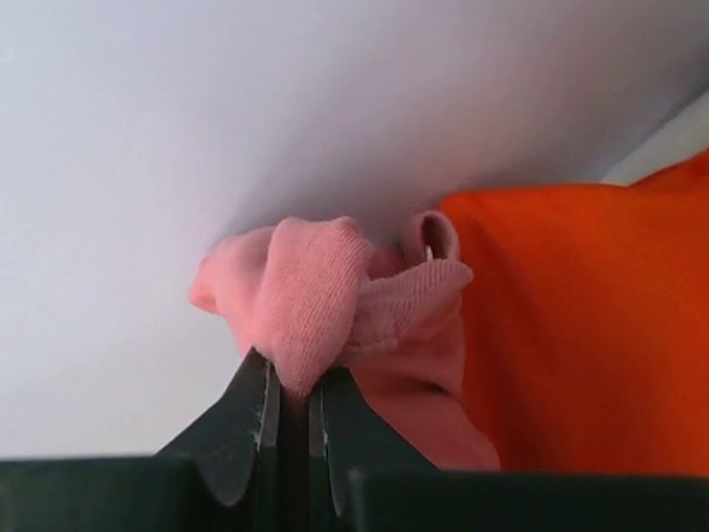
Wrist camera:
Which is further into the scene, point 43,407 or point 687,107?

Point 43,407.

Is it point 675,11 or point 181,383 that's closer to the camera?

Point 675,11.

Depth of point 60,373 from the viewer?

36.9 centimeters.

